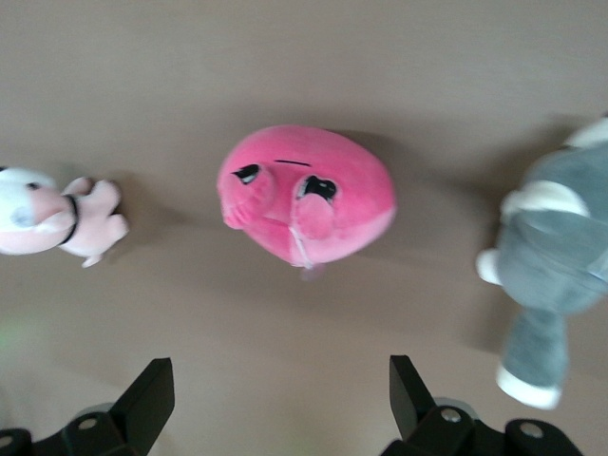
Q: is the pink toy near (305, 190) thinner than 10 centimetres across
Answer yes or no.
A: no
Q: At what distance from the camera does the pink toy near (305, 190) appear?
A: 28.2 centimetres
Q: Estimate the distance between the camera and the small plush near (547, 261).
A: 31.5 centimetres
